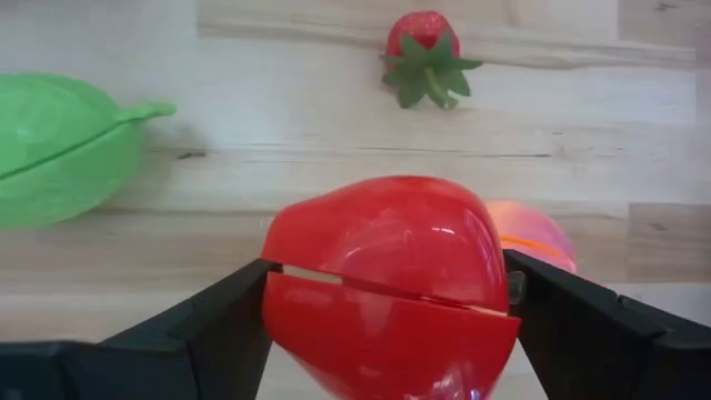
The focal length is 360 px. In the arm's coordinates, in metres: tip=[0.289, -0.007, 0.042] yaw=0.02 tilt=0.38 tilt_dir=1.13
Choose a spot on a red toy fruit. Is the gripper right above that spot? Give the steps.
Red toy fruit: pixel (401, 333)
Going straight down, the gripper lands at: (391, 264)
Error right in the image ~ -0.007 m, ignoring height (the point only appears right of the landing spot because of the viewpoint)
Error up in the image ~ -0.007 m
Image right, in the arm's axes = (cos(yaw), sin(yaw)) = (cos(0.02), sin(0.02)) = (1.000, 0.020)
Image up, in the arm's axes = (-sin(yaw), cos(yaw)) = (-0.020, 1.000)
Move = error right * image right + error up * image up = -0.007 * (1.000, 0.020) + (-0.007) * (-0.020, 1.000) = (-0.007, -0.007) m
New position = tip + move = (0.289, -0.007) + (-0.007, -0.007) = (0.282, -0.014) m
Length of the move = sqrt((-0.007)**2 + (-0.007)**2) = 0.010 m
Lined up (within 0.02 m)? 0.010 < 0.02, so yes
